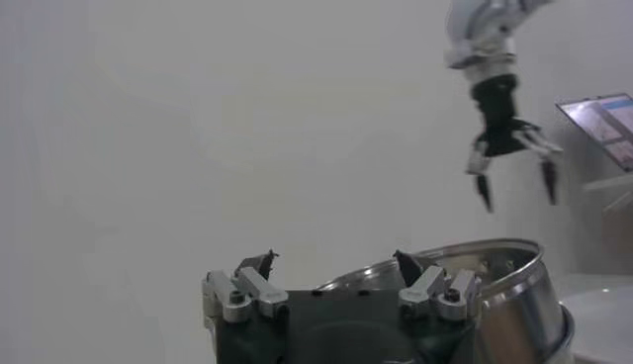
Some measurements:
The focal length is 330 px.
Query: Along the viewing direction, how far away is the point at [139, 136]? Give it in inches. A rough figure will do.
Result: Depth: 25 inches.
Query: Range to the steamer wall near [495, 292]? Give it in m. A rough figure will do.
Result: Roughly 0.26 meters from the viewpoint.
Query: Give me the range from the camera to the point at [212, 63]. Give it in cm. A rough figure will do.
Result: I'd say 70 centimeters.
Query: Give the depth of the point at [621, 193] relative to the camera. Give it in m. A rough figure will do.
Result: That's 0.85 meters.
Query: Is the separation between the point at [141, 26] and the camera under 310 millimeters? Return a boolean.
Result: false
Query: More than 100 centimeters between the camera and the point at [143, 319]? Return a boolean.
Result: false
